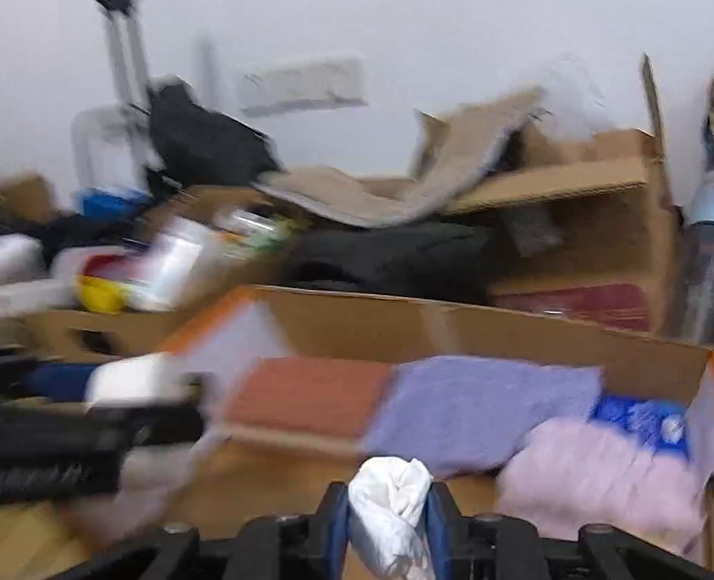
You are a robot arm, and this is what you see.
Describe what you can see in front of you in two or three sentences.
My gripper is holding a crumpled white item over an open cardboard box that has folded cloths in several colours inside. Behind it are more cardboard boxes and a jumble of items against a white wall, and a dark mechanical part reaches in from the left. The picture is somewhat blurry.
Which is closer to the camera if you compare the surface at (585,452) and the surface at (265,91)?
surface at (585,452)
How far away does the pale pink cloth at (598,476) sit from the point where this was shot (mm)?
206
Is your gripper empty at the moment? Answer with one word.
No
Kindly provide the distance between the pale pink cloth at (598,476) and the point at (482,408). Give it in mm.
81
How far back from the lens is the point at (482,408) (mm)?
272
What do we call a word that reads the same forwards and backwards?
A palindrome
